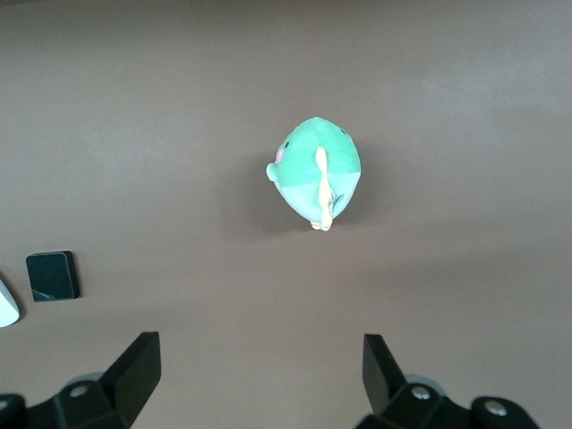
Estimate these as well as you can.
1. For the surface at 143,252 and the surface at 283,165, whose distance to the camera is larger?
surface at 143,252
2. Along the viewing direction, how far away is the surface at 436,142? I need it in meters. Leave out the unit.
0.559
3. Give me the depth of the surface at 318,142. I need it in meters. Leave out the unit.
0.397
